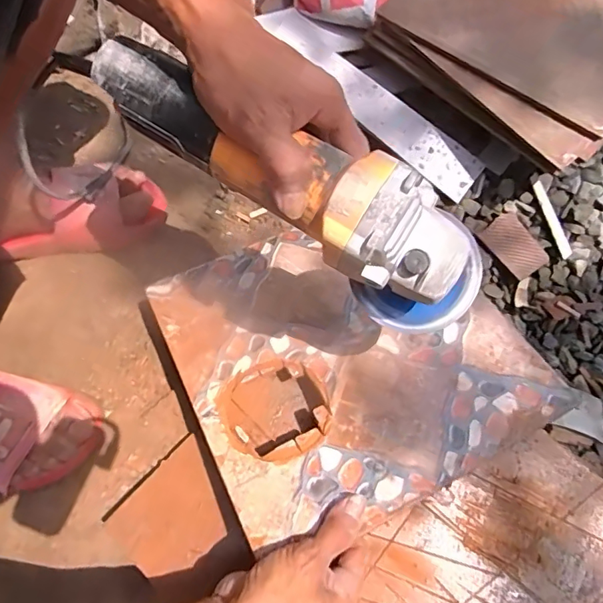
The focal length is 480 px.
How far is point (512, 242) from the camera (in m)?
0.590
